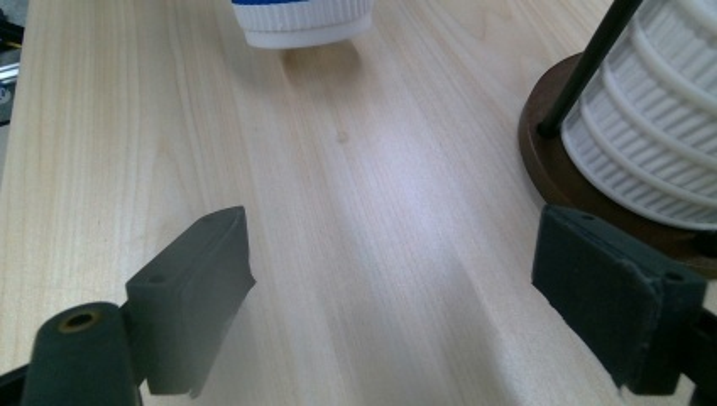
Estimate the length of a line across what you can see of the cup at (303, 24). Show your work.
Real span ~ 5.2 cm
Edges: (240, 24), (371, 24)
Span in pixels = 371 - 240 = 131 px
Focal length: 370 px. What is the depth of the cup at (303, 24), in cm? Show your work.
Distance from the camera = focal length * real span / span in pixels = 370 * 5.2 / 131 = 14.7 cm
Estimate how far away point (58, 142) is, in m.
0.169
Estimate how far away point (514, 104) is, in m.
0.169
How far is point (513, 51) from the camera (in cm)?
18.4
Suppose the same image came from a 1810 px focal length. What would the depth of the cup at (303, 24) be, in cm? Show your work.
Distance from the camera = focal length * real span / span in pixels = 1810 * 5.2 / 131 = 71.8 cm
